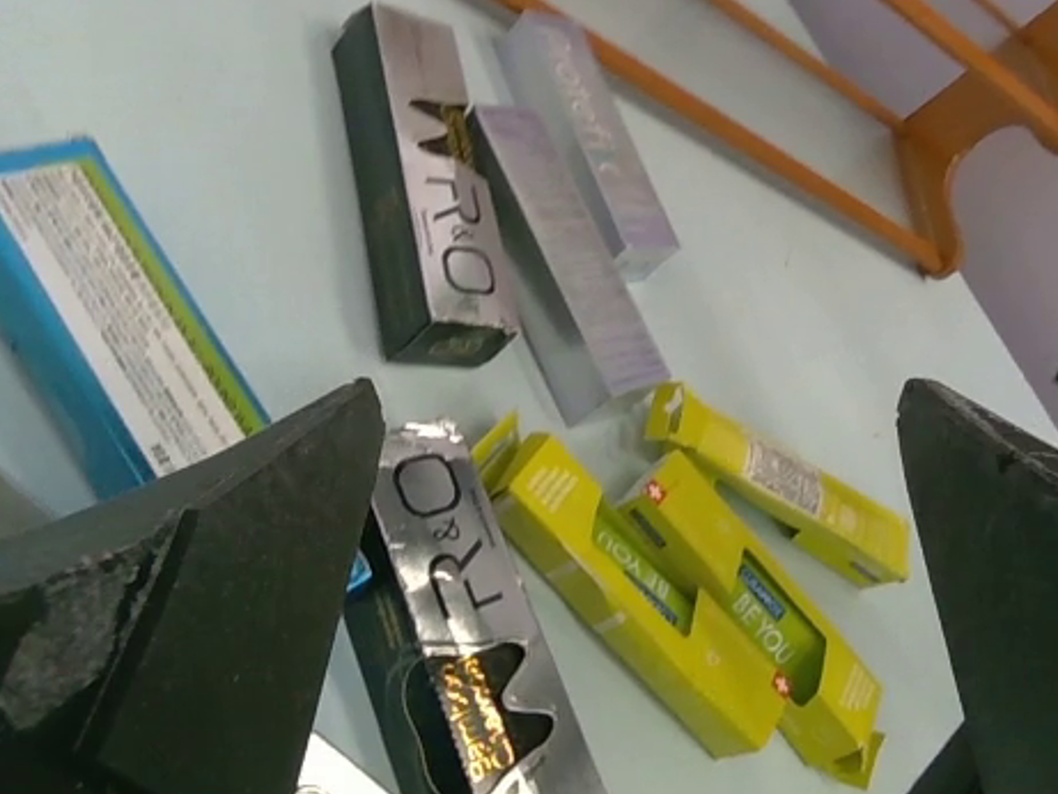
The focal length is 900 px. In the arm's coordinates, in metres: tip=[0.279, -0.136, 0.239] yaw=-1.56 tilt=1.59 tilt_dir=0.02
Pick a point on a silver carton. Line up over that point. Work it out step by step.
Silver carton: at (455, 636)
Where the gripper would land: (232, 725)
Offset right in the picture ≈ 0.055 m
Offset up in the picture ≈ 0.028 m
Picture right, in the arm's axes = (cos(yaw), sin(yaw)) = (cos(-1.56), sin(-1.56)) = (0.011, -1.000)
Picture up, in the arm's axes = (-sin(yaw), cos(yaw)) = (1.000, 0.011)
Move = offset right · picture right + offset up · picture up = 0.055 · (0.011, -1.000) + 0.028 · (1.000, 0.011) = (0.029, -0.055) m
Target = tip + move = (0.279, -0.136) + (0.029, -0.055) = (0.308, -0.191) m
Length of the move = √(0.029² + (-0.055)²) = 0.062 m
Lined up before the move (within 0.02 m)? 0.062 ≥ 0.02, so no
